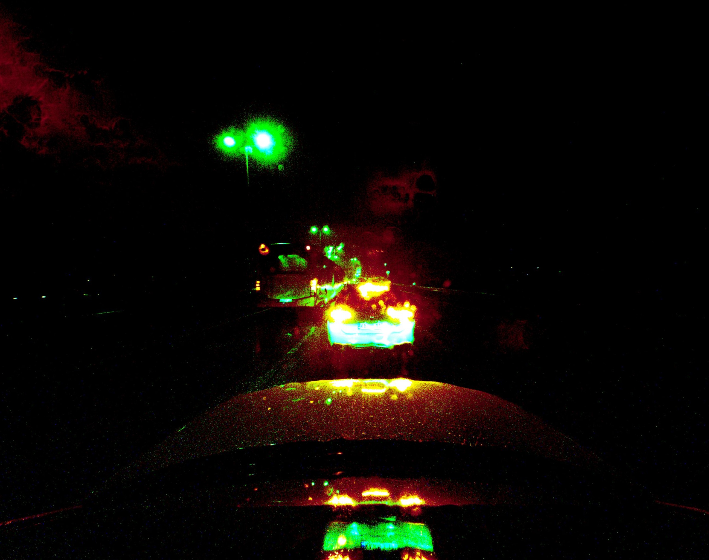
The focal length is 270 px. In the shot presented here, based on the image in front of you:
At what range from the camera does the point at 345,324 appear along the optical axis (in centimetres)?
483

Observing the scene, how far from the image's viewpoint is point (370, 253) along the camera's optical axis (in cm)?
489

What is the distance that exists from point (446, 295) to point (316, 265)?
13.1 metres

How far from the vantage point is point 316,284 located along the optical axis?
11.2 metres

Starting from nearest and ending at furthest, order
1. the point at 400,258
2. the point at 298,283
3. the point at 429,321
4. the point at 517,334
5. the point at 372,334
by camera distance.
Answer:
the point at 372,334
the point at 517,334
the point at 429,321
the point at 298,283
the point at 400,258

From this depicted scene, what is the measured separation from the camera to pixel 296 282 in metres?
10.9

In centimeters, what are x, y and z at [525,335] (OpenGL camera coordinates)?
(435, -147, -697)

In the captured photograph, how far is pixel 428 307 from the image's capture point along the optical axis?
46.0ft

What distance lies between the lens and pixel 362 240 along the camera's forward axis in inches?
196

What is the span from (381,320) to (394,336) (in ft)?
1.23

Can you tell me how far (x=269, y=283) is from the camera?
35.9 feet

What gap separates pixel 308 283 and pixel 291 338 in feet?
7.62

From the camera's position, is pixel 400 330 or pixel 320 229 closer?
pixel 400 330

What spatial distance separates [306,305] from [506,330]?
7.23 m

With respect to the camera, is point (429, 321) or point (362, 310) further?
point (429, 321)

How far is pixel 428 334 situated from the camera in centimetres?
724

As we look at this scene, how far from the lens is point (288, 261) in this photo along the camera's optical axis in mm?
10911

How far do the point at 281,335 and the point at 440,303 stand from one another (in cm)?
936

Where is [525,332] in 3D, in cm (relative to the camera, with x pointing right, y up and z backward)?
(460, -147, -737)

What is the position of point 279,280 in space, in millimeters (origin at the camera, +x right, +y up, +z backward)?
(-3296, -67, -10936)

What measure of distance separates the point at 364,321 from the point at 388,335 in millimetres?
501

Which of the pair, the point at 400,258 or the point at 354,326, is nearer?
the point at 354,326

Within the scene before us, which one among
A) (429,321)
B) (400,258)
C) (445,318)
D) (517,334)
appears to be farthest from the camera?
(400,258)
